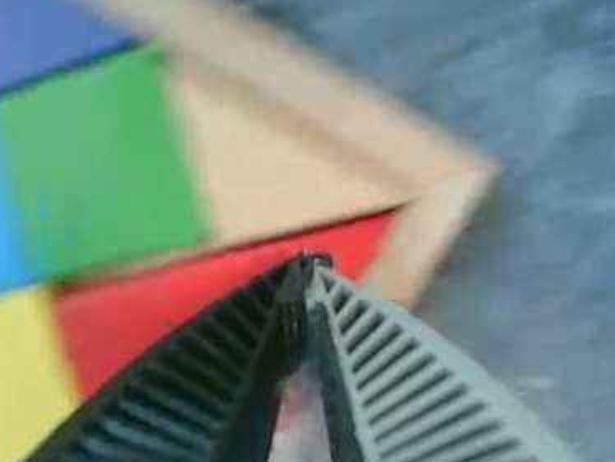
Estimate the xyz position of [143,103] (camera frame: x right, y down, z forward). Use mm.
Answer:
(-29, -23, 131)

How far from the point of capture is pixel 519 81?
0.122 metres

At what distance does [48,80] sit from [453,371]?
8.9 cm

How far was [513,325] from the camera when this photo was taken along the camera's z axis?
0.133 metres

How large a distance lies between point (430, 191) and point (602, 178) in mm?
28

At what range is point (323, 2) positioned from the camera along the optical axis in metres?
0.127

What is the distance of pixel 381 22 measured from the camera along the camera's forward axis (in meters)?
0.126

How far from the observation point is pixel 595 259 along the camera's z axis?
0.126 metres

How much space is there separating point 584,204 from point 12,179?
0.340ft

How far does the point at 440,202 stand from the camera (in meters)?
0.125

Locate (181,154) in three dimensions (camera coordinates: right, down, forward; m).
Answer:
(-0.022, -0.014, 0.132)

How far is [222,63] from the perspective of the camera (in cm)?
12.8

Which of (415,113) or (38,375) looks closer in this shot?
(415,113)

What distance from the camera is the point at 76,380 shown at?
5.90 inches

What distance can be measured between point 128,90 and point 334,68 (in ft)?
0.121

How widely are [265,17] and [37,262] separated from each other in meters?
0.063

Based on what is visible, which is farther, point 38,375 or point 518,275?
point 38,375

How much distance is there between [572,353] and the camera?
5.14 inches

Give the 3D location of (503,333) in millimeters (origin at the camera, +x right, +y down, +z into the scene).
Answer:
(35, 18, 133)

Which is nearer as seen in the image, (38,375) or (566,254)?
(566,254)

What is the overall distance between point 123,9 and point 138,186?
31mm
